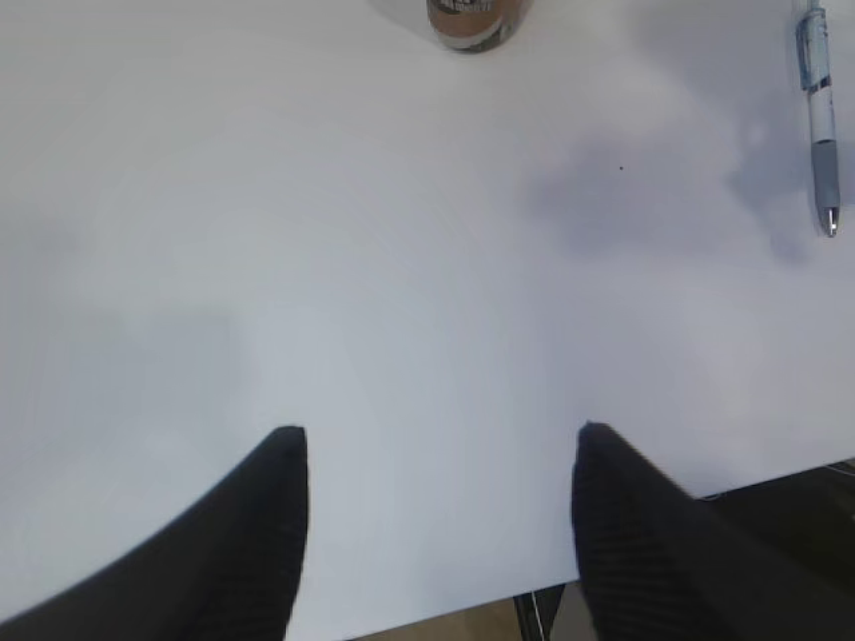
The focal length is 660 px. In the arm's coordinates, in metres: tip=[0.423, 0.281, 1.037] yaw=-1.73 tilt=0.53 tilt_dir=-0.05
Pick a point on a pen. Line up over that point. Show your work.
Pen: at (820, 120)
Where the gripper would land: (460, 427)
Offset right in the picture ≈ 0.207 m
Offset up in the picture ≈ 0.178 m
Picture right, in the arm's axes = (cos(yaw), sin(yaw)) = (cos(-1.73), sin(-1.73)) = (-0.159, -0.987)
Picture up, in the arm's axes = (-sin(yaw), cos(yaw)) = (0.987, -0.159)
Move = offset right × picture right + offset up × picture up = 0.207 × (-0.159, -0.987) + 0.178 × (0.987, -0.159) = (0.143, -0.233) m
New position = tip + move = (0.423, 0.281) + (0.143, -0.233) = (0.566, 0.048) m
Length of the move = √(0.143² + (-0.233)²) = 0.273 m
Already lined up (within 0.02 m)? 0.273 ≥ 0.02, so no
